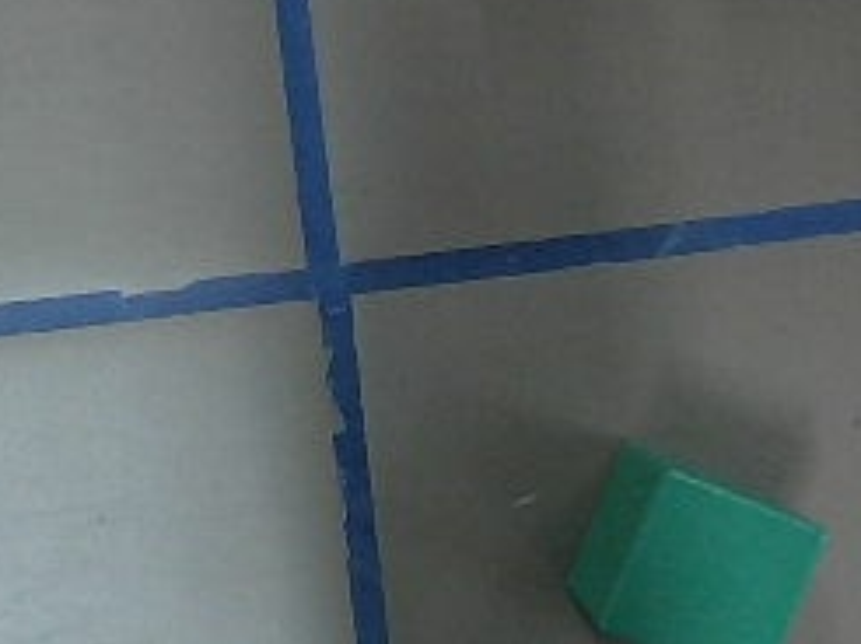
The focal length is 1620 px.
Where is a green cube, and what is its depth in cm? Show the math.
Position in the image: (694, 572)
Endpoints: (592, 527), (795, 611)
Size in the image = sqrt((795 - 592)^2 + (611 - 527)^2) = 220 px
Actual size ≈ 6.1 cm
Distance from the camera = focal length * actual size / size in the image = 1620 * 6.1 / 220 = 44.9 cm
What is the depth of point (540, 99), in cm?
48.4
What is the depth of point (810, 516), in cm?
49.6
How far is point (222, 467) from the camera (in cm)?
49.6
